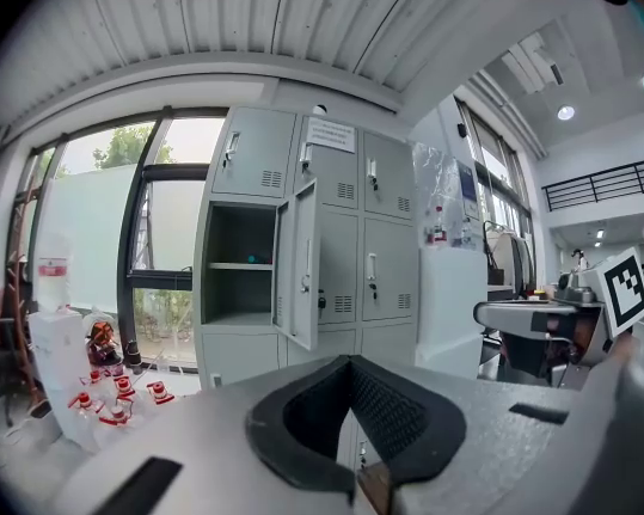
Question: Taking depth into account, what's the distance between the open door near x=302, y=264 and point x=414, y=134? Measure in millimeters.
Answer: 1846

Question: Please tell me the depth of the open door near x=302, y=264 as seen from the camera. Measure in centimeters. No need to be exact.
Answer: 47

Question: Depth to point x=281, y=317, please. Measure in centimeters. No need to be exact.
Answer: 57

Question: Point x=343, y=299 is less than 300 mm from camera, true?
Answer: Nope.

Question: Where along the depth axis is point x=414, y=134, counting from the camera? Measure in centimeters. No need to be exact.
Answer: 146

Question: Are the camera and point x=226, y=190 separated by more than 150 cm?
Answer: Nope.

